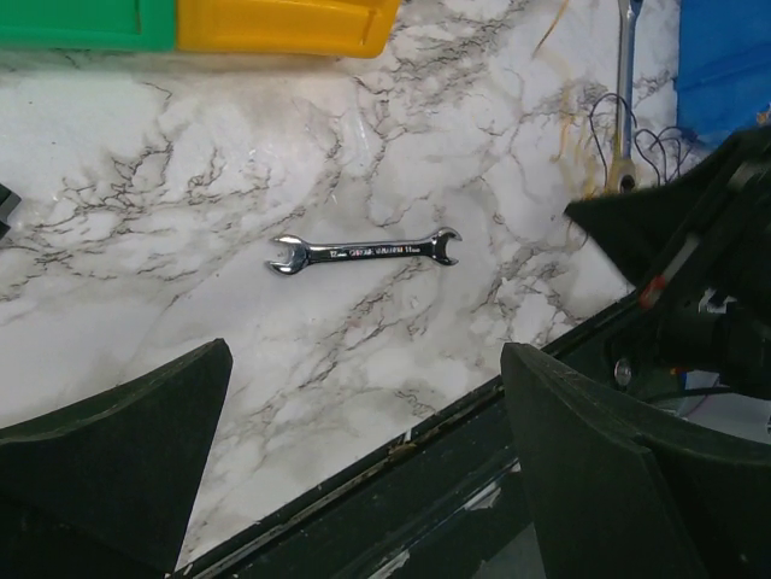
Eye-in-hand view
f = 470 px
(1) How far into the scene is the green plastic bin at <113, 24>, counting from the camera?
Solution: 0.206m
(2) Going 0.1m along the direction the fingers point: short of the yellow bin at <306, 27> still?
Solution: yes
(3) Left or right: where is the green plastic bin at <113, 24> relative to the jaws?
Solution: left
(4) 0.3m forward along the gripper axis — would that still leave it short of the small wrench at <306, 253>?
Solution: no
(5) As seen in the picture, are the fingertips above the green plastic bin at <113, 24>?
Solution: no
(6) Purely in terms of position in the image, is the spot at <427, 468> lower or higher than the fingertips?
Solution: lower
